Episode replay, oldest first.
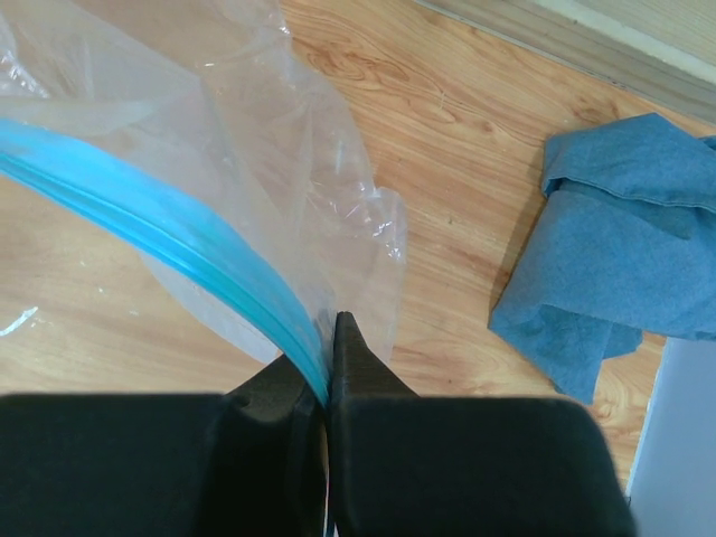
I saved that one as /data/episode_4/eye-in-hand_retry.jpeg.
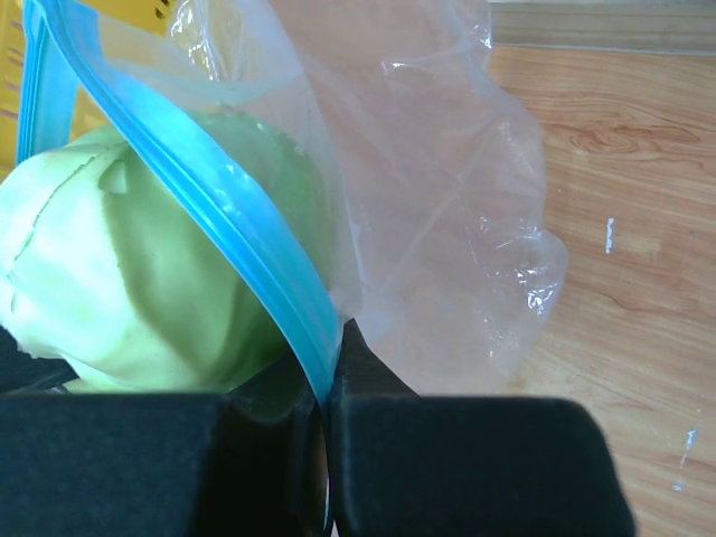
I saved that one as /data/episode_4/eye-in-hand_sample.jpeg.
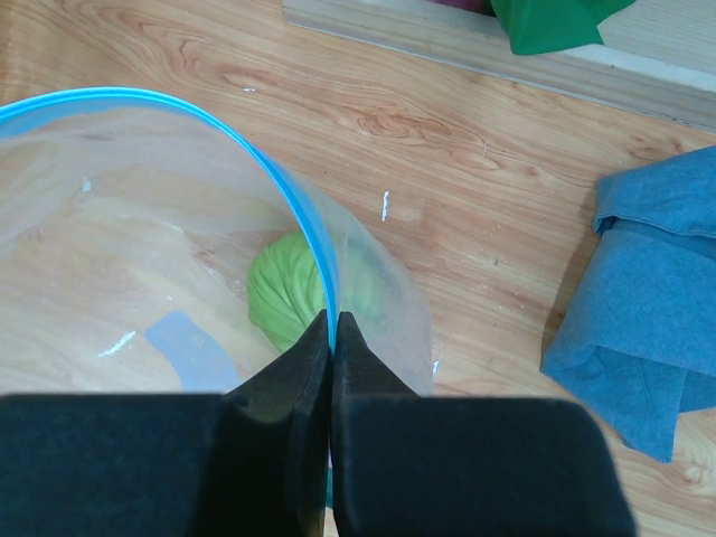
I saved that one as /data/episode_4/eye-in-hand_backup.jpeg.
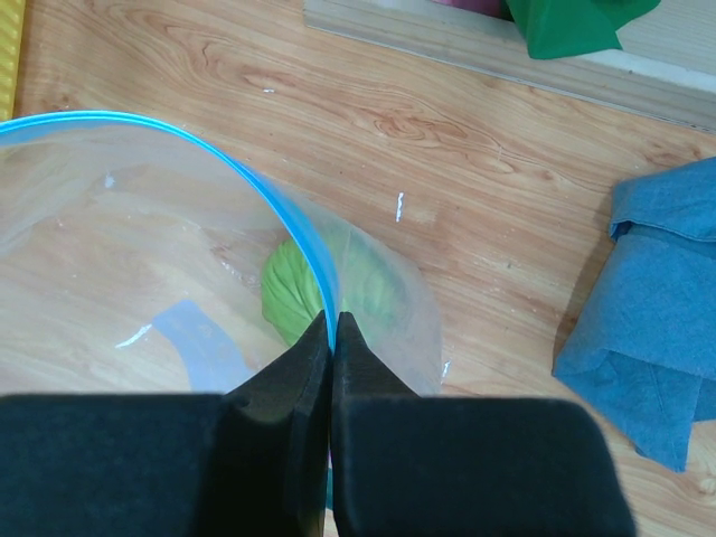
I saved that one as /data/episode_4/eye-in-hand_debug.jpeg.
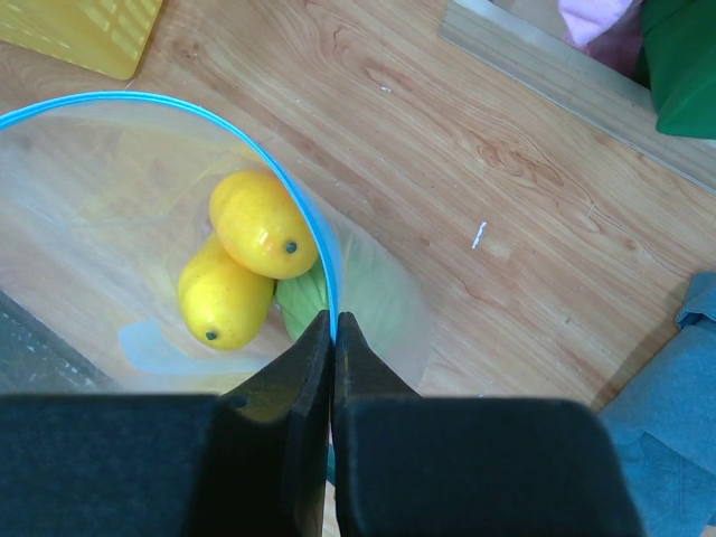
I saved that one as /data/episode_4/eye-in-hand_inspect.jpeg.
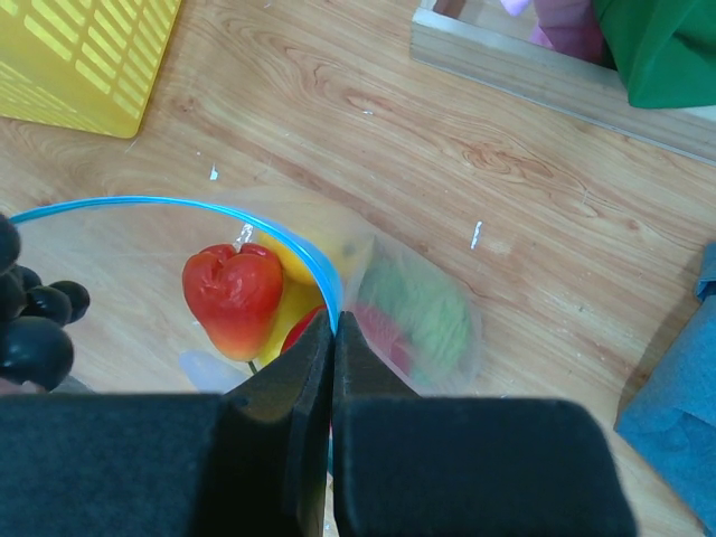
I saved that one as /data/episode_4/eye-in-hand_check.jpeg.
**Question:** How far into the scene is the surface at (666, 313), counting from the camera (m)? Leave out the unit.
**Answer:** 0.359

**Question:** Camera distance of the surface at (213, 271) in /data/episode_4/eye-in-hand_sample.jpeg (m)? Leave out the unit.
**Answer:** 0.094

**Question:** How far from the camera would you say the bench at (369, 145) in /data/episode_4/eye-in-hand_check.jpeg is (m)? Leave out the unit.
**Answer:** 0.410

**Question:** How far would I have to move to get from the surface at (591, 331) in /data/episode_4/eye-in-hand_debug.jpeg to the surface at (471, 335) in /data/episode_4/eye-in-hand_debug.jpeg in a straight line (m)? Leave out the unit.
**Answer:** 0.091

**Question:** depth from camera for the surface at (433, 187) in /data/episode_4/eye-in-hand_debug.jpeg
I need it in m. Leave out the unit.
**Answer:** 0.379

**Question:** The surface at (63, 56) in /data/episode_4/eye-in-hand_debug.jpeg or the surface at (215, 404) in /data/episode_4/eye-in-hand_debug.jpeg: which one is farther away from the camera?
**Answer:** surface at (63, 56) in /data/episode_4/eye-in-hand_debug.jpeg

